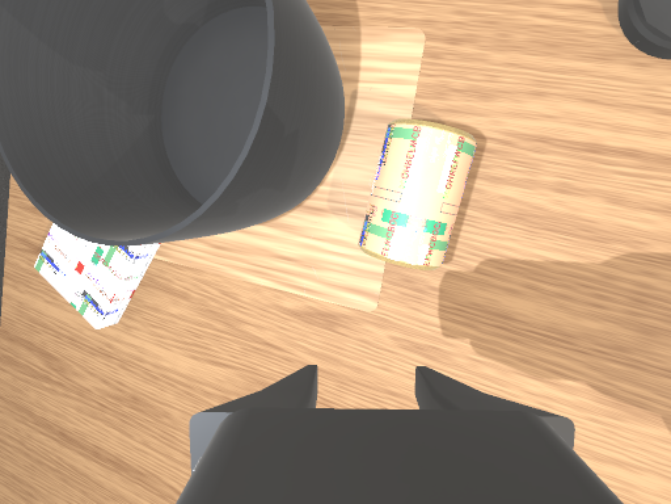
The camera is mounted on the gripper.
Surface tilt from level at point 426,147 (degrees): 6°
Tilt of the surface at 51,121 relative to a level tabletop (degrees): 89°
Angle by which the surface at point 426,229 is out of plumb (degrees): 58°
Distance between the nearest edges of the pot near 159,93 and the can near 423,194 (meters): 0.045 metres
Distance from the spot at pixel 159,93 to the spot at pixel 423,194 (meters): 0.327 metres
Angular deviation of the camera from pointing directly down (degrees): 20°
